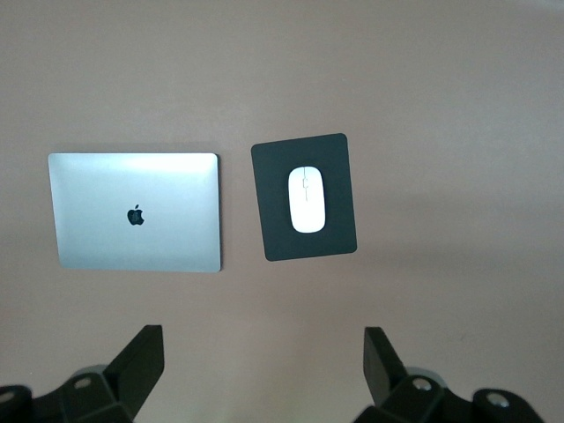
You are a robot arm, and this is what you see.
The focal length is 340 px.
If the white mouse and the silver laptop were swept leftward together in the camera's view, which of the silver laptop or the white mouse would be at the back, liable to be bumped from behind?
the white mouse
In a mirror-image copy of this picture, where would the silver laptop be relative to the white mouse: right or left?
right
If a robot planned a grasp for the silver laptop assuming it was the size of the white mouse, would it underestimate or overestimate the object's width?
underestimate
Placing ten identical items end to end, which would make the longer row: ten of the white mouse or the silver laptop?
the silver laptop
